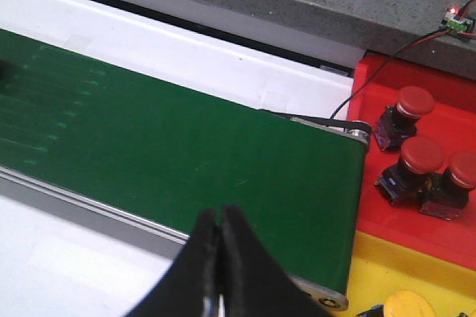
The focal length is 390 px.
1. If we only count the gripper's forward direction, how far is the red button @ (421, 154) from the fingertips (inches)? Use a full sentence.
The fingertips would draw level with the red button @ (421, 154) after a forward move of 9.5 inches.
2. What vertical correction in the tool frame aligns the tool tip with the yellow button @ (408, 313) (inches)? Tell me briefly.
Move 5.9 inches down.
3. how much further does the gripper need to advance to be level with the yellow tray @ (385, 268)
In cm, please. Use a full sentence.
The approach depth from the fingertips to the yellow tray @ (385, 268) is about 21.0 centimeters.
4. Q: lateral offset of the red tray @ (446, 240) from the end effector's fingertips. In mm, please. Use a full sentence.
The left/right displacement of the red tray @ (446, 240) relative to the tool tip is 225 millimeters right.
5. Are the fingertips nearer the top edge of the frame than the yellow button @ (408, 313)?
Yes.
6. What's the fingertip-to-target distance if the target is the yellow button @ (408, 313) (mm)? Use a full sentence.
Distance from the claw tips to the yellow button @ (408, 313) is estimated at 235 millimeters.
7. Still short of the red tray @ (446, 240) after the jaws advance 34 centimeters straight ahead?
No
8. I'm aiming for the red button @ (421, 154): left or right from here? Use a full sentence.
Compared with the jaws, the red button @ (421, 154) is off to the right.
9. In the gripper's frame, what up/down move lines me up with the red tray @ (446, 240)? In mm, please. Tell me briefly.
Move 171 millimeters down.
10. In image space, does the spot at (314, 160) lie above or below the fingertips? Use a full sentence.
In the frame, the spot at (314, 160) is above the fingertips.
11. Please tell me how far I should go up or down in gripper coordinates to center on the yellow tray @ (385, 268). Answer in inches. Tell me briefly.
The gripper should go 7.2 inches down.
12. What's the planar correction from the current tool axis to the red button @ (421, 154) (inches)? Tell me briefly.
Move the gripper 7.3 inches right and 3.1 inches down.
